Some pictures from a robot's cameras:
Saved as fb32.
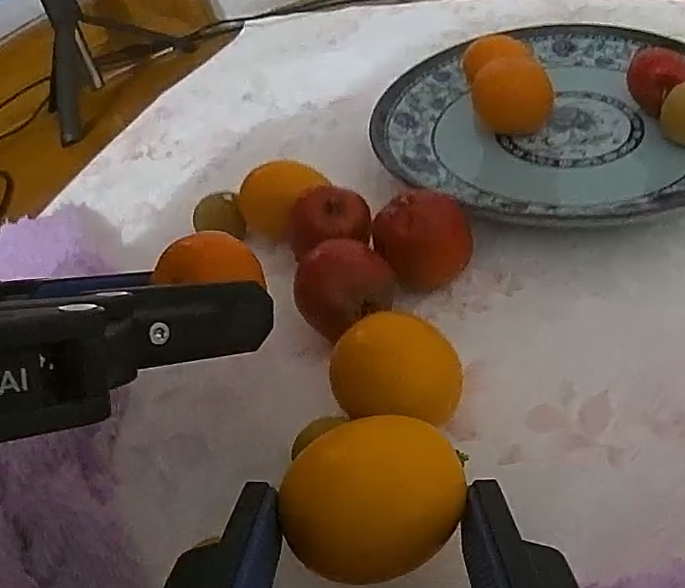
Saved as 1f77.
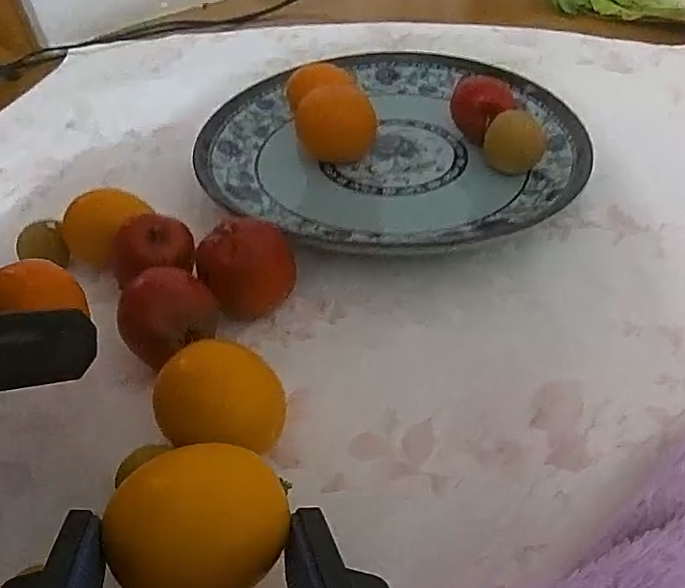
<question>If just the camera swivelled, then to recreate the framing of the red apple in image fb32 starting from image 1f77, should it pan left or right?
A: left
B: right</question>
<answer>A</answer>
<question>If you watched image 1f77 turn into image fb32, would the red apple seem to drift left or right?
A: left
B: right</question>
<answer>B</answer>
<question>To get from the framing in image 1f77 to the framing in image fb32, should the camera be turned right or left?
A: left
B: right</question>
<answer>A</answer>
